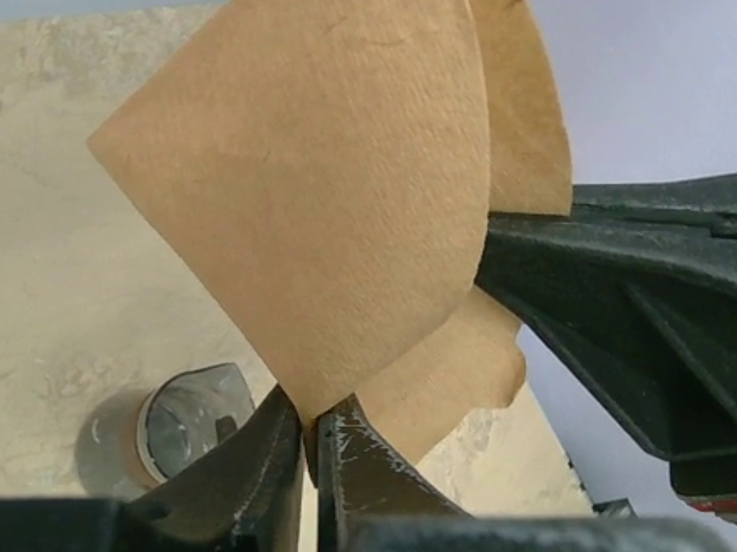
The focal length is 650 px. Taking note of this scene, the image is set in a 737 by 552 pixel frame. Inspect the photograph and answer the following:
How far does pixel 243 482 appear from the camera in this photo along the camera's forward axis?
0.083 metres

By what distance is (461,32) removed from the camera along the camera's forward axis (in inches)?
3.98

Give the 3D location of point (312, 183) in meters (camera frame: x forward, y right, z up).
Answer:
(0.105, -0.009, 0.015)

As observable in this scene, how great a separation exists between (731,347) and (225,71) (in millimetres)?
116

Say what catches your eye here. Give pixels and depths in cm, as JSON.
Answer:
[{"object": "coffee filter", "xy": [327, 189], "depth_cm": 10.5}]

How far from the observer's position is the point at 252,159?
4.14 inches

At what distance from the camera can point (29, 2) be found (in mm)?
543

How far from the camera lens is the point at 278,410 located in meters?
0.113

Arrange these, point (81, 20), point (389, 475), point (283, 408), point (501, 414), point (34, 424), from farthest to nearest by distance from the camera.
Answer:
point (501, 414) → point (81, 20) → point (34, 424) → point (283, 408) → point (389, 475)

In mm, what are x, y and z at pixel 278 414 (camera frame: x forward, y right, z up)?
(112, -16, -24)

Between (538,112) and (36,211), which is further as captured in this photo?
(36,211)

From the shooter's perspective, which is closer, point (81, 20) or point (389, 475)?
point (389, 475)

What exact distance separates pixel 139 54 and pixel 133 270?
0.696 feet

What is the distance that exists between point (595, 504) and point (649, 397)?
0.709 metres

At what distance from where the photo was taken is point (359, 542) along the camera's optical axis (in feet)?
0.110

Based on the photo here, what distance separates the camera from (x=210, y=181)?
10.7 cm

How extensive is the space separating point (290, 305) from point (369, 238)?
17mm

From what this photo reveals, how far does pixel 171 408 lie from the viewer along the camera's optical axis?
375 mm
